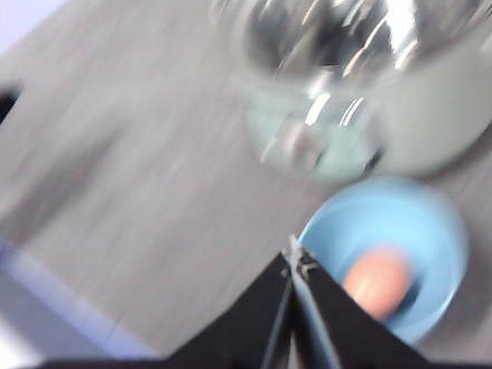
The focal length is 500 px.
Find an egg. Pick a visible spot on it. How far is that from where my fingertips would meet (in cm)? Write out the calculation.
Where the fingertips would meet: pixel (294, 263), depth ≈ 13.4 cm
Egg: pixel (381, 280), depth ≈ 36.4 cm
Ahead = object depth − fingertip depth = 36.4 − 13.4 = 23.0 cm
Right of the fingertips ≈ 6.2 cm
Down from the fingertips ≈ 5.7 cm
Total distance = √(ahead² + right² + down²) = √(23.0² + 6.2² + 5.7²) = 24.5 cm
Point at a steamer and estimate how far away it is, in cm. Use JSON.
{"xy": [392, 66], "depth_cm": 35.5}
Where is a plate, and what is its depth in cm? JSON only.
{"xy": [434, 232], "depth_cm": 37.8}
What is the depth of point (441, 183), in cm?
44.9
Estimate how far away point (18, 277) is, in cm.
51.9
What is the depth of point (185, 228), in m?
0.497
